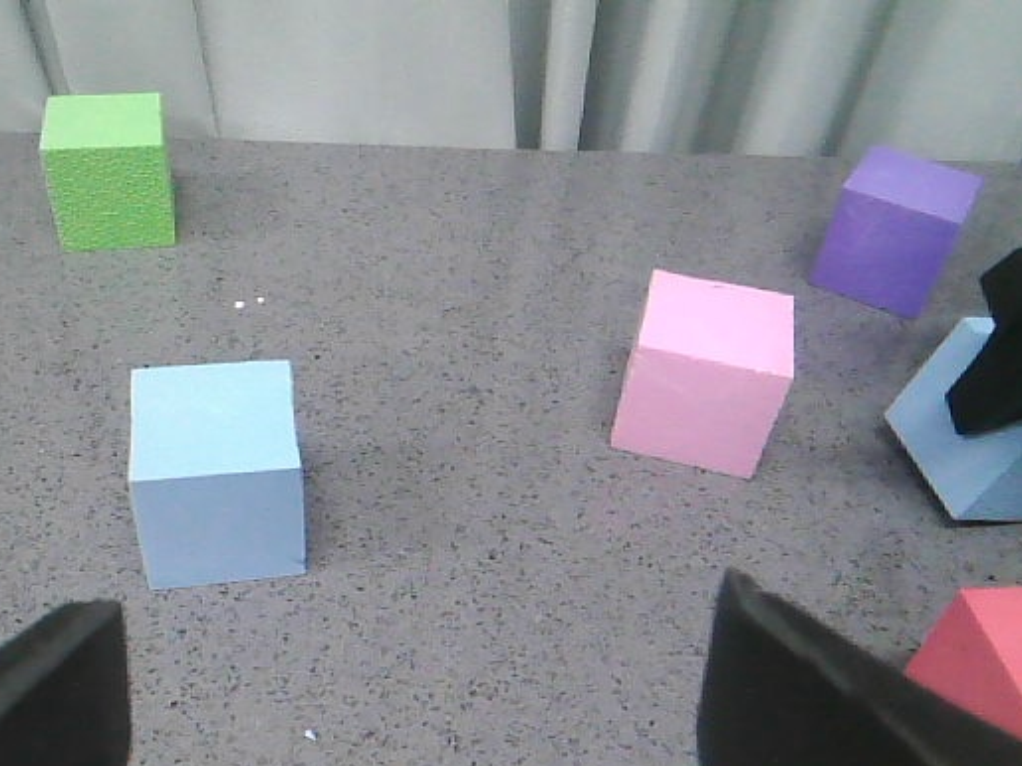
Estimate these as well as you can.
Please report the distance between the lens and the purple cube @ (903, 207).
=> Around 19.5 inches.
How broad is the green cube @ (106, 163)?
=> Around 2.4 inches.
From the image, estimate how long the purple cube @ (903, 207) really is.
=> Around 3.2 inches.
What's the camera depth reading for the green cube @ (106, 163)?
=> Around 19.8 inches.
